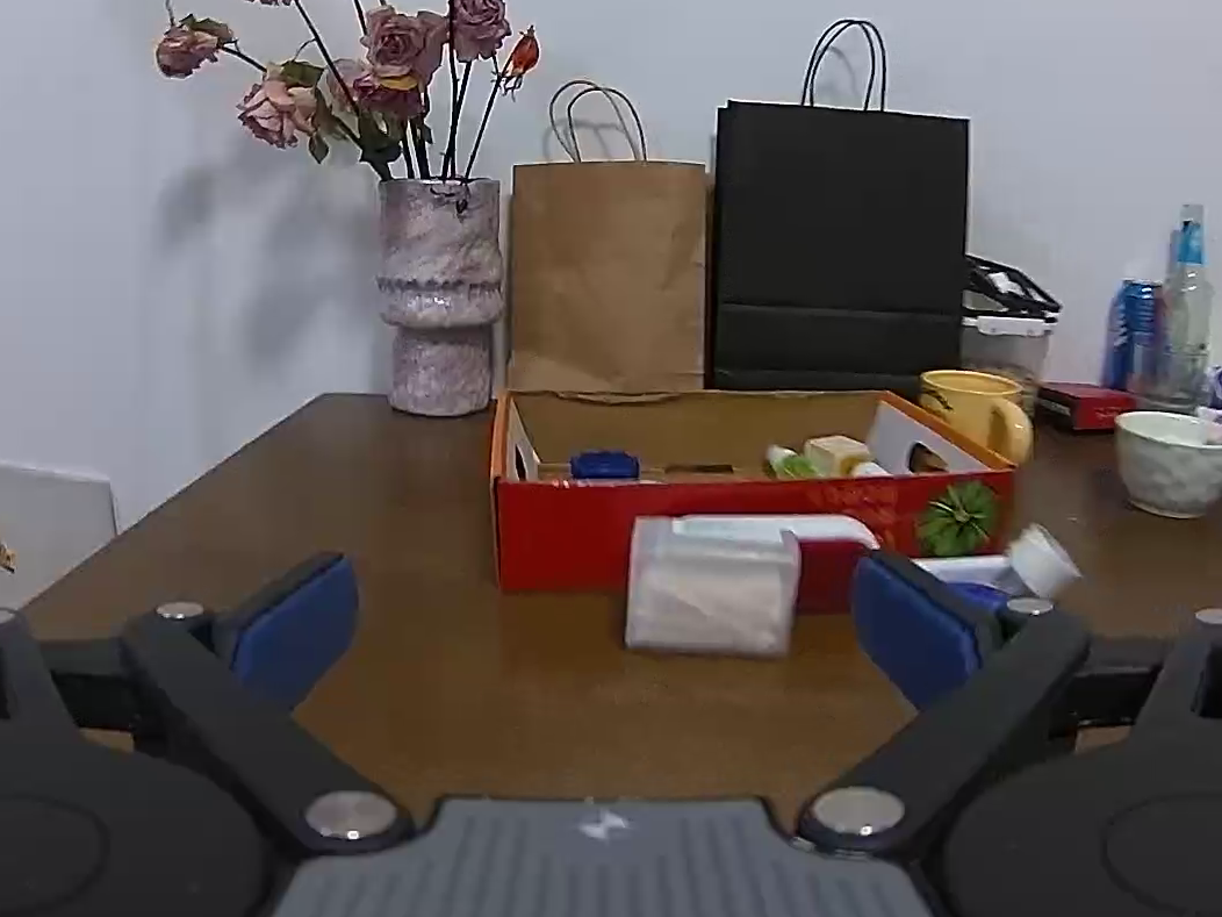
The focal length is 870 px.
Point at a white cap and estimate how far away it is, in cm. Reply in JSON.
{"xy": [1034, 556], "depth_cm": 46.1}
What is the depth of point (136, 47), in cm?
93.2
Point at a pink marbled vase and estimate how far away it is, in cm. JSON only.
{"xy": [440, 257], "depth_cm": 83.4}
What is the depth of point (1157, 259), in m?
0.914
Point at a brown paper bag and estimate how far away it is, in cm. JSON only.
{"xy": [609, 241], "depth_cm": 88.5}
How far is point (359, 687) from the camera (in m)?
0.384
